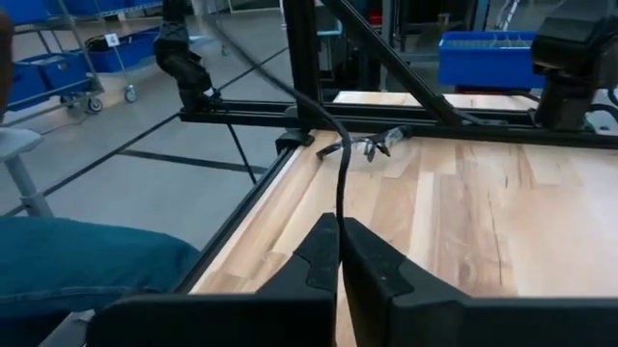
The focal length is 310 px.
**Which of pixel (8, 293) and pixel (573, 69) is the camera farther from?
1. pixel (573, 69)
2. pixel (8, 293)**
2

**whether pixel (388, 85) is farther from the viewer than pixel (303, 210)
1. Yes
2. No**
1

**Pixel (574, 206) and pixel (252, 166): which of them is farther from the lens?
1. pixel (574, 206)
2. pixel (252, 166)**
2

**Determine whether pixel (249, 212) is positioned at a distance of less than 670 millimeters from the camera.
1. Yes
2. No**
1

